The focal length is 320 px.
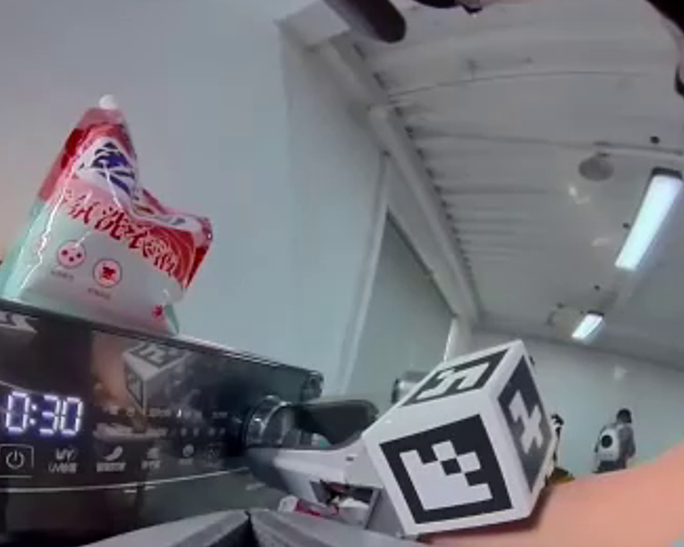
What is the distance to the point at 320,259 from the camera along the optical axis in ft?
5.747

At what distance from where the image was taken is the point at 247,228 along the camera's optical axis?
127.4 centimetres

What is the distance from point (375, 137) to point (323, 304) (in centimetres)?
129.4

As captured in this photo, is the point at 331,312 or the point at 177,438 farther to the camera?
the point at 331,312

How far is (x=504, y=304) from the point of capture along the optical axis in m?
5.454

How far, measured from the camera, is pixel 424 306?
3.925 meters

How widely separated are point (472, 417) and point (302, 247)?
1.506 metres

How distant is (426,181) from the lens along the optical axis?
9.523 ft

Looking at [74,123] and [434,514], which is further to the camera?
[74,123]

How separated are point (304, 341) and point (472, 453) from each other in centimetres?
154.5

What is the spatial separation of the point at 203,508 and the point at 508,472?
0.663 ft

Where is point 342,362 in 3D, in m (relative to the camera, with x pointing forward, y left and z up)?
(1.989, -0.013, -0.560)

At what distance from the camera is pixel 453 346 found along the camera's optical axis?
17.872 feet

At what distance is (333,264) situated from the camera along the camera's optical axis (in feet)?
6.096

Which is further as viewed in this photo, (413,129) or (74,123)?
(413,129)

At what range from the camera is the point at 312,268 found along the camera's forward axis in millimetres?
1682

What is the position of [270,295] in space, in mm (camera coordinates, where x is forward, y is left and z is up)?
(1393, 312, -91)
